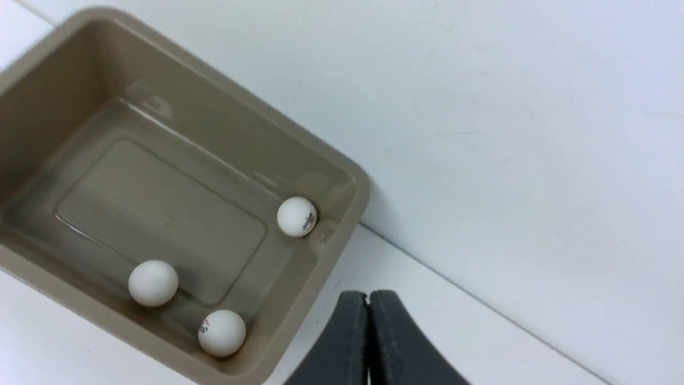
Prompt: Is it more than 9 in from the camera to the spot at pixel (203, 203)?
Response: yes

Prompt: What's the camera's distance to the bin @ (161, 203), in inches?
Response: 18.7

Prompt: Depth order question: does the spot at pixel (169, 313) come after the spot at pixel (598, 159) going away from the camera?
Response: yes

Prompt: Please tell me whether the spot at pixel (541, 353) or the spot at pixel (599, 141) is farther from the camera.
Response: spot at pixel (541, 353)

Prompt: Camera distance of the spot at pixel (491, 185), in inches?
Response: 15.3

